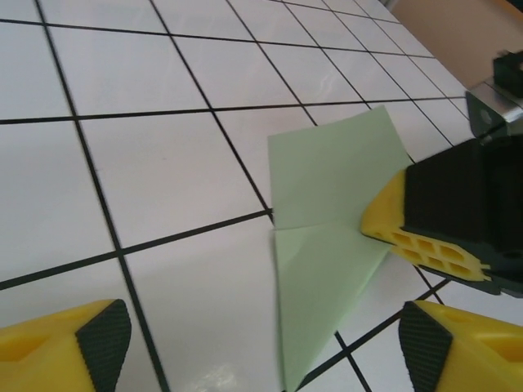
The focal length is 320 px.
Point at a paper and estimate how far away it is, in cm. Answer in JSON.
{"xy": [327, 196], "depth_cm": 25.5}
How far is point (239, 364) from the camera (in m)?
0.163
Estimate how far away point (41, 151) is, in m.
0.186
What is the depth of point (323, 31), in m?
0.445
